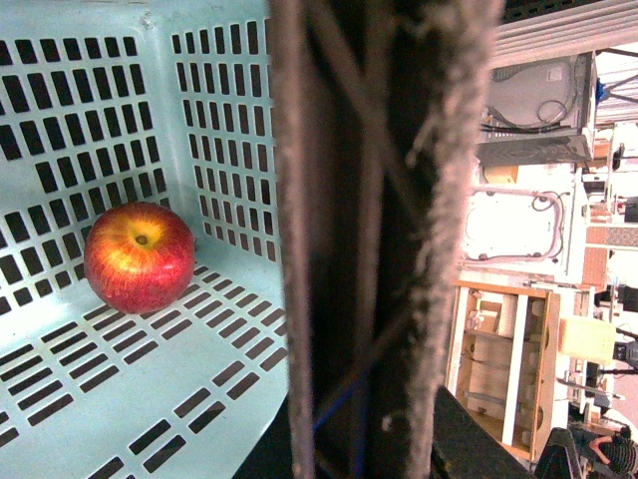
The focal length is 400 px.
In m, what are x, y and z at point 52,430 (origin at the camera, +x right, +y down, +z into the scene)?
(-0.152, 0.107, 0.225)

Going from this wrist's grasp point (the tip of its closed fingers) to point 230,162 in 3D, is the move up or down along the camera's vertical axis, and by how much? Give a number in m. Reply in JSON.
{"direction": "up", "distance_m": 0.083}

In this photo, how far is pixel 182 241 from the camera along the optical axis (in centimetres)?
27.9

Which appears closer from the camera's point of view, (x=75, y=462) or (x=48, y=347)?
(x=75, y=462)

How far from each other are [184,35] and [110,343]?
0.733ft

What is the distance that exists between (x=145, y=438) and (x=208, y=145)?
204mm

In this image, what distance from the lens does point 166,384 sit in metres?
0.252

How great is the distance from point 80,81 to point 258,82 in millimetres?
121

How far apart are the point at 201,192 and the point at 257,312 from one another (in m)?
0.111

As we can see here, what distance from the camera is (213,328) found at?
29.2cm

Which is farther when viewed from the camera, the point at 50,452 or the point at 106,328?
the point at 106,328

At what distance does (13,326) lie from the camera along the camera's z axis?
27.4 centimetres

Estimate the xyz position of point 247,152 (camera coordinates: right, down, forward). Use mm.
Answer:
(-51, -66, 284)

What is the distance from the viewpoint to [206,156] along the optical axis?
12.27 inches

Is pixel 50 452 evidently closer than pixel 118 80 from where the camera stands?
Yes

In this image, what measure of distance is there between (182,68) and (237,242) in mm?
137

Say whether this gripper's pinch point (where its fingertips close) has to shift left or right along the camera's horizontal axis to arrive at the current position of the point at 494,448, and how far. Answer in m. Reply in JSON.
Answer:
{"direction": "right", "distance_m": 0.021}

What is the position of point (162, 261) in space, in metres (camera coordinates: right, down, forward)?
(-0.104, 0.012, 0.264)

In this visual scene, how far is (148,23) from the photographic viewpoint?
27.9cm

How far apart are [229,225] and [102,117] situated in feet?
0.391

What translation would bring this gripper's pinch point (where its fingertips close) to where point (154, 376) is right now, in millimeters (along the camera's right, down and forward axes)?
(-116, 65, 155)

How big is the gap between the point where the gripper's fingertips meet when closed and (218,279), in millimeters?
255

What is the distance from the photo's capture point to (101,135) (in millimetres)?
282

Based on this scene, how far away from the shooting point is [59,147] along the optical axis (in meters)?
0.264

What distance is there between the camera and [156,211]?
273mm
